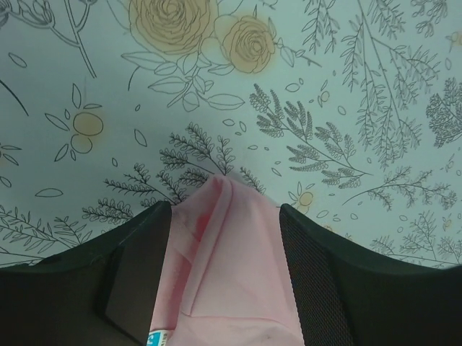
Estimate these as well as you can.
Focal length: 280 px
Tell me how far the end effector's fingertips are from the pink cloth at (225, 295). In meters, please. About 0.074 m.
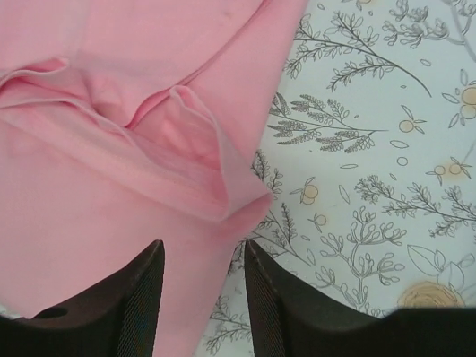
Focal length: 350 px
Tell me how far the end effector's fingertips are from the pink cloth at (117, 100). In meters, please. About 0.153 m.
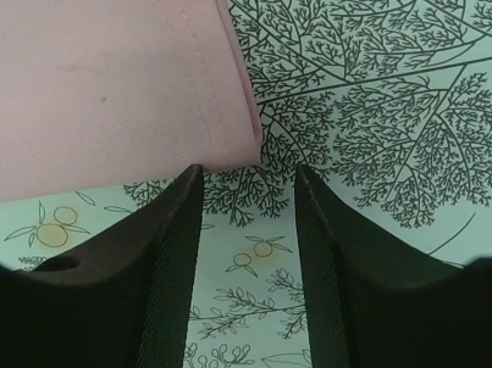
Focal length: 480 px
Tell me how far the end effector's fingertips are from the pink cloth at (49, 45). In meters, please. About 0.073 m.
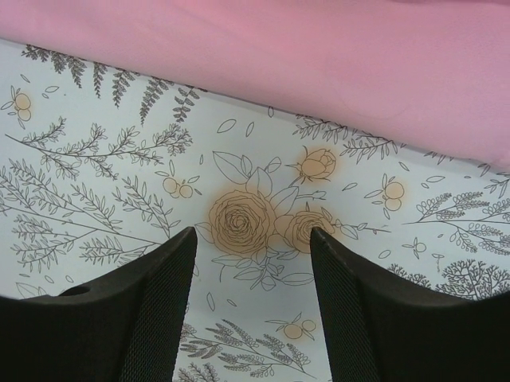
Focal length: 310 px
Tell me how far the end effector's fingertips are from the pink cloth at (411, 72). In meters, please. About 0.116 m.
